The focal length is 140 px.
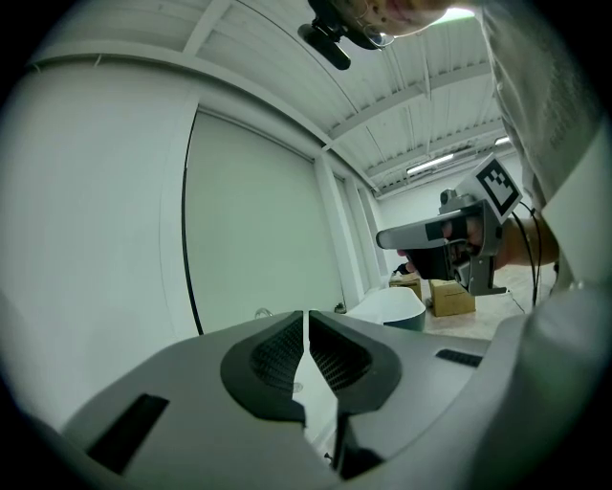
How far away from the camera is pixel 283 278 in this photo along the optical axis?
1.06 m

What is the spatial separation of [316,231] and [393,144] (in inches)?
96.39

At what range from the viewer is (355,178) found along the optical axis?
2.79m

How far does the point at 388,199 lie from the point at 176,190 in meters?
4.98

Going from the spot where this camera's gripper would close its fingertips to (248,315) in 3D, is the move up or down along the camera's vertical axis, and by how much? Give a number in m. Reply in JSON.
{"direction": "down", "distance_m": 0.372}

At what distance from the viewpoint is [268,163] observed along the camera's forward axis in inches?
47.53

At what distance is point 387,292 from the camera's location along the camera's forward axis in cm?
169.8

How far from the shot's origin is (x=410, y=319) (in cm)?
79.1

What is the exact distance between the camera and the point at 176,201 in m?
0.51

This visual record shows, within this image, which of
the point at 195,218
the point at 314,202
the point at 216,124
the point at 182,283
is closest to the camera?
the point at 182,283

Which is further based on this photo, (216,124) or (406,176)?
(406,176)

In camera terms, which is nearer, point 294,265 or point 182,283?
point 182,283

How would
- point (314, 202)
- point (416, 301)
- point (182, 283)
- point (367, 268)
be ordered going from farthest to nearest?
point (367, 268), point (314, 202), point (416, 301), point (182, 283)

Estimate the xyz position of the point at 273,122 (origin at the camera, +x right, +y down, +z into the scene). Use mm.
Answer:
(-305, -1167, 1134)

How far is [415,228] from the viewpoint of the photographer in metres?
0.13

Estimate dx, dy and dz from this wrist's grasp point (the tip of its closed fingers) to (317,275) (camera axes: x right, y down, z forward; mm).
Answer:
(121, 252, 1277)

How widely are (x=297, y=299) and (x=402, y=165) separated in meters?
3.47

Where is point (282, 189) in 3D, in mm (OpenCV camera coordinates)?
(-204, -500, 1279)

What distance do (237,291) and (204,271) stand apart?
0.723 ft

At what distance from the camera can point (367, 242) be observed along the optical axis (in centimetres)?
249.9

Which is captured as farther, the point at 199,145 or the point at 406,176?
the point at 406,176

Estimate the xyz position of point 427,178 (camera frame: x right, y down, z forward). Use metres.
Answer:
(3.407, -1.814, 3.072)

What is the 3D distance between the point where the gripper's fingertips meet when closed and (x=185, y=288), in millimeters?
630

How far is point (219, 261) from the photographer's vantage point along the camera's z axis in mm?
734

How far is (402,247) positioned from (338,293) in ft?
5.23

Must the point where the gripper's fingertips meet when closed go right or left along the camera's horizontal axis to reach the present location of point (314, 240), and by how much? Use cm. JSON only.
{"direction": "right", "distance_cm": 8.9}

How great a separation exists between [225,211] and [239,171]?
0.36 meters
